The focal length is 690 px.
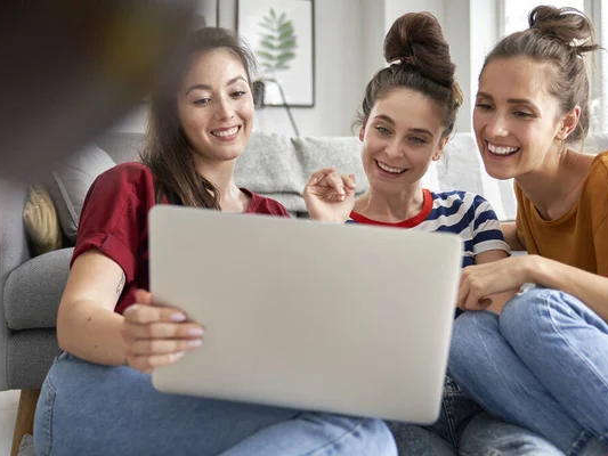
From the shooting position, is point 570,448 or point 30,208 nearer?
point 30,208

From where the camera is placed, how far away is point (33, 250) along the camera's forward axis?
6.87ft

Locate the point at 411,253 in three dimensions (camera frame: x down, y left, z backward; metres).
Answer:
(0.03, -0.12, -0.75)

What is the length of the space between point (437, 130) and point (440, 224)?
0.23 meters

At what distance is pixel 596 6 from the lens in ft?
12.5

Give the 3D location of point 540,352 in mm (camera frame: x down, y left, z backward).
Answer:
(199, -375, -1096)

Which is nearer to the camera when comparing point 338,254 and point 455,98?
point 338,254

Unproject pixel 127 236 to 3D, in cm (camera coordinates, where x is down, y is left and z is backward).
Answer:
(1, 28, -112)

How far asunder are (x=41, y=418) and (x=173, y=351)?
0.32 meters

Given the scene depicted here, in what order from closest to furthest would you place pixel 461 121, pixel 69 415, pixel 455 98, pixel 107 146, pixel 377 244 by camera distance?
pixel 107 146
pixel 377 244
pixel 69 415
pixel 455 98
pixel 461 121

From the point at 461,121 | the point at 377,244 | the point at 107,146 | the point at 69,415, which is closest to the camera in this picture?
the point at 107,146

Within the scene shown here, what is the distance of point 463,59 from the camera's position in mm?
4390

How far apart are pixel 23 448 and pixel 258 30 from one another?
3.92 meters

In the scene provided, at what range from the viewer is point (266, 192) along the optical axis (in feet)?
7.98

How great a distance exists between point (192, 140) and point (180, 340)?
646mm

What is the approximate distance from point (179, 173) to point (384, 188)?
0.56 m

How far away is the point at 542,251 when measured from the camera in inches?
59.7

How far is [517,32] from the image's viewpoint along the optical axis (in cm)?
149

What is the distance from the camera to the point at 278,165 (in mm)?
2475

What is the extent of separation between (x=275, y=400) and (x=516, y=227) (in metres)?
1.06

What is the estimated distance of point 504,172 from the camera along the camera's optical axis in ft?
4.65

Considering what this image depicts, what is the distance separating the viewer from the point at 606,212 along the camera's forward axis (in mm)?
1256

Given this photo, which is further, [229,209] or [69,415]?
[229,209]
